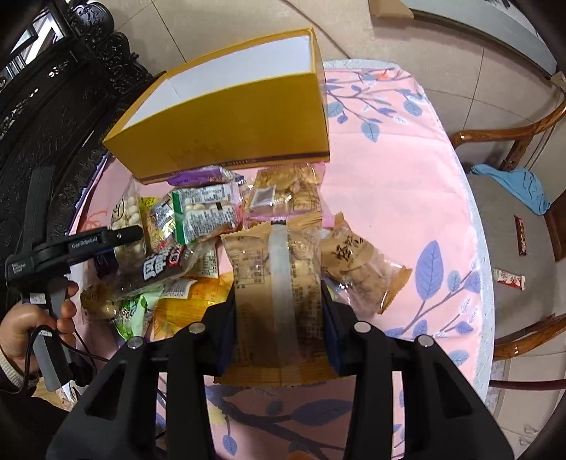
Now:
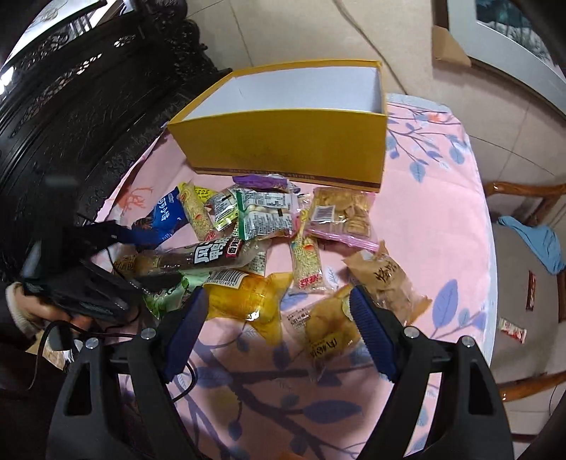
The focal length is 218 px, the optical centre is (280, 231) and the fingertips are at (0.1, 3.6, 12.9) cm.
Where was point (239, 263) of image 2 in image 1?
[183, 271]
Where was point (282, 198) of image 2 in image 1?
[221, 190]
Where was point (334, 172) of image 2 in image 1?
[274, 149]
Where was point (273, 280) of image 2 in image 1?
[225, 281]
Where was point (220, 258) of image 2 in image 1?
[165, 269]
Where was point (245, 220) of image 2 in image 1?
[184, 223]
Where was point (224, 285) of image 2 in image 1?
[173, 297]
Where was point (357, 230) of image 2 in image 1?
[305, 206]
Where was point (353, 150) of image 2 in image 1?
[288, 120]
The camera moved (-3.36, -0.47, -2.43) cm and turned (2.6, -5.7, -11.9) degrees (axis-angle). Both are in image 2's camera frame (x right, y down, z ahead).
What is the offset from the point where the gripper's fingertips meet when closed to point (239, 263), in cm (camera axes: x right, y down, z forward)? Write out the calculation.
In image 1: (183, 271)
Lens distortion: too large to triangulate
Depth by eye ≈ 20.4 cm
Right of the camera ≈ -4.0 cm
Down from the camera ≈ 3.0 cm
From the fingertips = (right, down, depth) - fingertips = (-4.0, 3.0, 20.4) - (0.1, 3.6, 12.9) = (-4.1, -0.6, 7.5) cm
Between the fingers? no
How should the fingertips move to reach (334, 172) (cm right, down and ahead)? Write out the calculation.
In image 1: (274, 149)
Lens distortion: too large to triangulate
Depth by eye ≈ 26.9 cm
Right of the camera ≈ 7.0 cm
Down from the camera ≈ -7.7 cm
From the fingertips = (right, down, depth) - fingertips = (7.0, -7.7, 26.9) - (0.1, 3.6, 12.9) = (6.9, -11.3, 14.0) cm
Between the fingers? no
